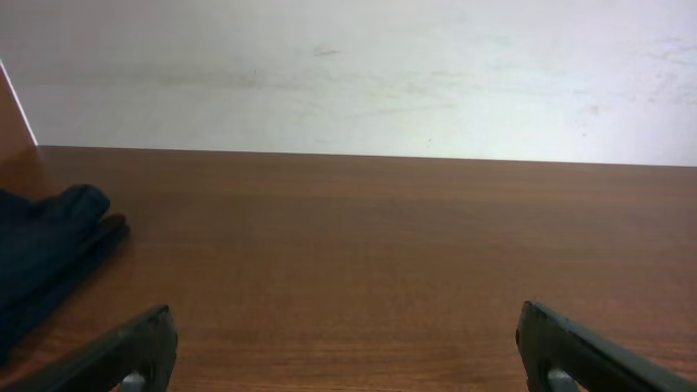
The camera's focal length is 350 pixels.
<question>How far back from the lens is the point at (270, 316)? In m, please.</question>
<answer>It's about 0.31 m away.</answer>
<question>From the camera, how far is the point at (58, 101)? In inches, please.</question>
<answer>Somewhere near 23 in.</answer>
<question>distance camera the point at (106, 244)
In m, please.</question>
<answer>Its depth is about 0.37 m.</answer>
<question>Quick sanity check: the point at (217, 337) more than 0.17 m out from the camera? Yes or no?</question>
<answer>Yes.</answer>
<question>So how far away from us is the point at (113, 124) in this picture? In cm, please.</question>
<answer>Roughly 61 cm from the viewpoint.</answer>
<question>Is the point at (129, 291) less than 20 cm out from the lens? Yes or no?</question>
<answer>No.</answer>
